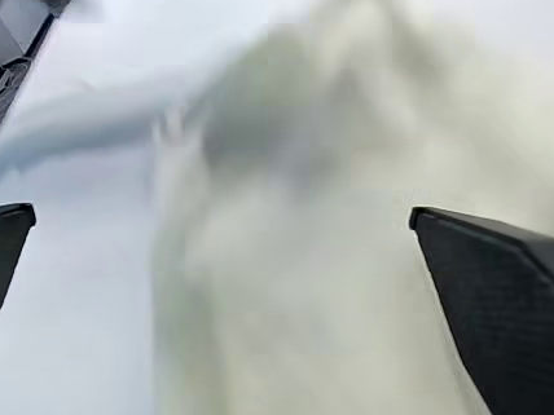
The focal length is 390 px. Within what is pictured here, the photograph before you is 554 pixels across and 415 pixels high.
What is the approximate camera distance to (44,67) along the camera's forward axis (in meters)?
0.353

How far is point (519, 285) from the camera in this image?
0.226ft

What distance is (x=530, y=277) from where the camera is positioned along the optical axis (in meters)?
0.067

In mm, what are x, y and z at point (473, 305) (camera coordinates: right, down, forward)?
(37, 19, 81)

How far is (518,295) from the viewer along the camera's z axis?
0.069 m

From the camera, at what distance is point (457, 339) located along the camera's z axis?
88 millimetres

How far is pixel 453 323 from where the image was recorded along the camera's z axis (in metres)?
0.089

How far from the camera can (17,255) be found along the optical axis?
0.086 metres

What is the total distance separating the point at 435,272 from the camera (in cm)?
9.6

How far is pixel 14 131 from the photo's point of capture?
0.297m
